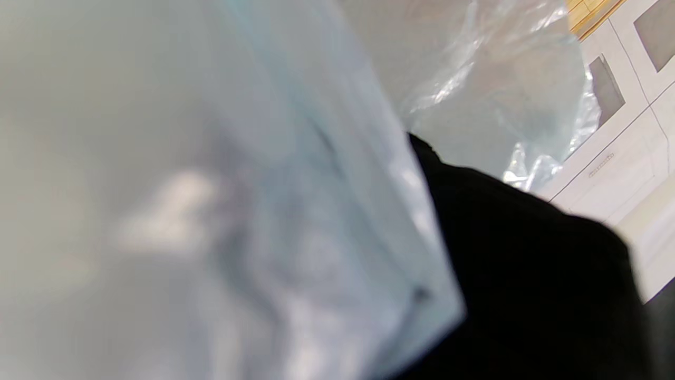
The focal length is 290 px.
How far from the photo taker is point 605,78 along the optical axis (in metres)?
0.505

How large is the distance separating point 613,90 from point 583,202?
0.210m

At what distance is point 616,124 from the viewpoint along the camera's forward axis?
52.6 centimetres

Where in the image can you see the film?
(210, 211)

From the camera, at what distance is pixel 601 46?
1.621 feet

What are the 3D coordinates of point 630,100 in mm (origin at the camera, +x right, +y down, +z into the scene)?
(540, -164, 519)

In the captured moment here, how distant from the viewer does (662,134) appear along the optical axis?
1.793ft

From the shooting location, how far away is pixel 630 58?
50.4 cm

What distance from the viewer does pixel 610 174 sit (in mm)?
549

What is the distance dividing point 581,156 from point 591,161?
27mm

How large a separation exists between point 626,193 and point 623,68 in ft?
0.795

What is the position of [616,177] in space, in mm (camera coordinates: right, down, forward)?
(545, -23, 553)

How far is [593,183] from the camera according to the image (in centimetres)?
54.6

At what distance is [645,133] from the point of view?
1.771 feet
